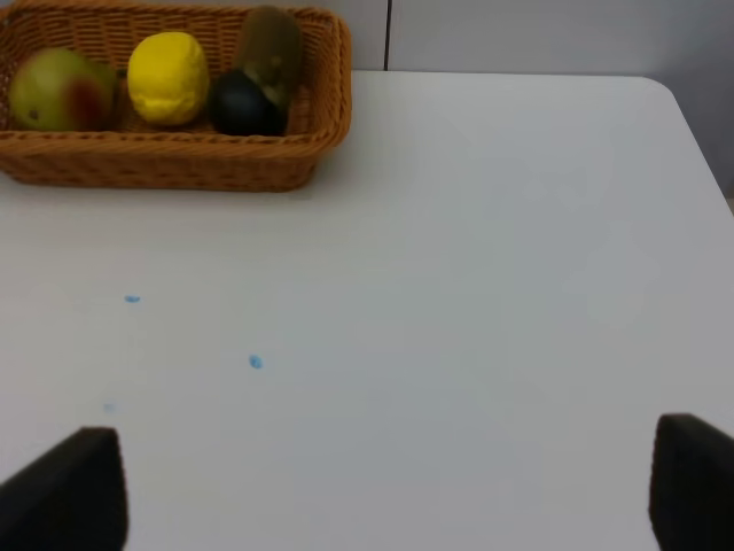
**gripper aperture needed for the lemon at <166, 66>?
(a) 36 millimeters (b) 105 millimeters (c) 61 millimeters**
(c) 61 millimeters

**How far away does the orange-tan basket at <131, 155> sit from the point where this was shot?
(a) 204 millimeters (b) 315 millimeters (c) 755 millimeters (d) 488 millimeters**
(d) 488 millimeters

